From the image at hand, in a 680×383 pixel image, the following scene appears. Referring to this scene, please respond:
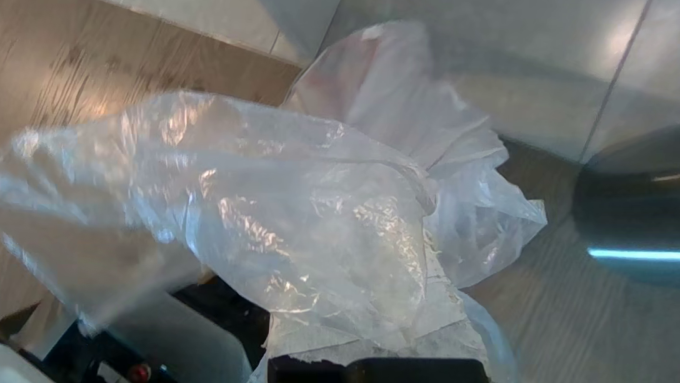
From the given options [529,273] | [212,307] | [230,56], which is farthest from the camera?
[230,56]

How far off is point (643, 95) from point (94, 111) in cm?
112.5

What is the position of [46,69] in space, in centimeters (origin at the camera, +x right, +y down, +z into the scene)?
(-75.1, -31.3, 98.5)

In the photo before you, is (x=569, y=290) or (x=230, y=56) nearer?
(x=569, y=290)

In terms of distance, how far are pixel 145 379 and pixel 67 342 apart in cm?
15.5

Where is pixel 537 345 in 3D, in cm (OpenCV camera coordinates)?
(32.4, 25.3, 67.7)

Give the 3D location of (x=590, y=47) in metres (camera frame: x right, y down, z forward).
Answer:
(0.444, -0.255, 0.733)

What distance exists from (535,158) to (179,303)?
0.630 metres

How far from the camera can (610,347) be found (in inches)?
25.85

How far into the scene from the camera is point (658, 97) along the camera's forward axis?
0.701 m

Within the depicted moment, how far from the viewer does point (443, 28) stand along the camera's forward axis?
794mm

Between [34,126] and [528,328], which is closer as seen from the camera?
[528,328]

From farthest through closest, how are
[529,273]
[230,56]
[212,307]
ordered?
[230,56] > [529,273] > [212,307]

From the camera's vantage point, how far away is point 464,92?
0.765 m

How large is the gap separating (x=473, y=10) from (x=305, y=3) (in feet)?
1.081

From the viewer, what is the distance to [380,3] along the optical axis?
2.719 feet

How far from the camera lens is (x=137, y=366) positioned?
0.549m

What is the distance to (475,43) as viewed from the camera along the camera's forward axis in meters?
0.776

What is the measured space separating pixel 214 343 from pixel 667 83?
0.834 m

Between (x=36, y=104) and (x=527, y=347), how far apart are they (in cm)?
121.4

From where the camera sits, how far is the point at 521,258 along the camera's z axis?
2.299 ft

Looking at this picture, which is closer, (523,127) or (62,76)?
(523,127)

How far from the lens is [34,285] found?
89.3 centimetres
